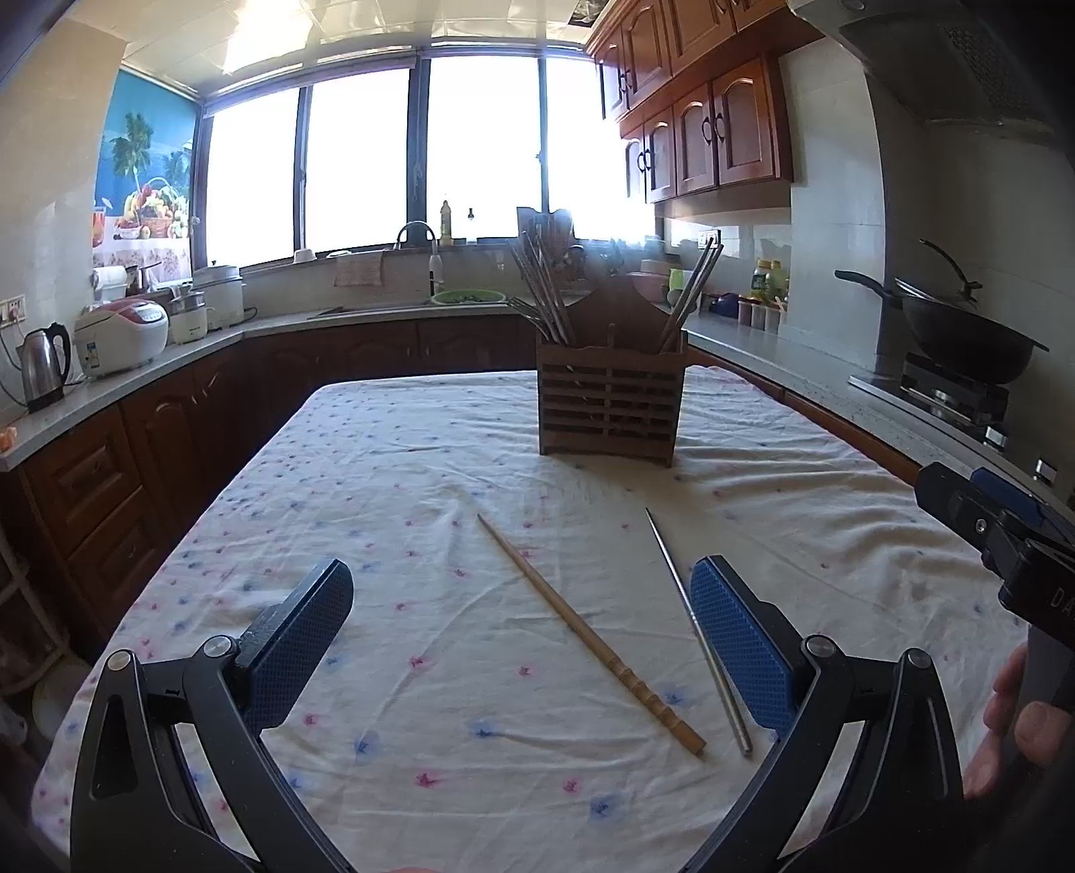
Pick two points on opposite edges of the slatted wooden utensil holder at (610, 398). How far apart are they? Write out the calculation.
Physical size ~ 14.3 cm
Edge pixels: (537, 366), (683, 380)
Apparent size = sqrt((683 - 537)**2 + (380 - 366)**2) = 147 px
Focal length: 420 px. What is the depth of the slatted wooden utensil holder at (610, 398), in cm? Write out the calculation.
Distance = focal length * physical size / apparent size = 420 * 14.3 / 147 = 40.9 cm
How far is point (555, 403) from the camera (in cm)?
41.2
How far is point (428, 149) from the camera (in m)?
1.72
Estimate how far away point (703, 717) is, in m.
0.15
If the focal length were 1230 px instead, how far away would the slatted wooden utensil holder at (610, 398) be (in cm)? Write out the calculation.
Distance = focal length * physical size / apparent size = 1230 * 14.3 / 147 = 119.7 cm
